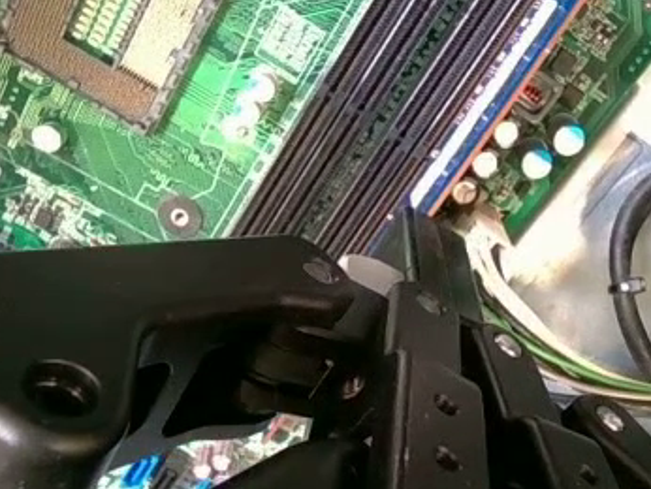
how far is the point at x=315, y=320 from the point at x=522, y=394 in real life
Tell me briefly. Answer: They're about 3.4 centimetres apart.
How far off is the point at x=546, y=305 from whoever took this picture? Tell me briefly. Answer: 22.4 centimetres, roughly.
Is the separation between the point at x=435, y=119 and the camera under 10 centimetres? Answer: no
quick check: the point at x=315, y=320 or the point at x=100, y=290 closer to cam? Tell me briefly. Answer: The point at x=100, y=290 is closer to the camera.
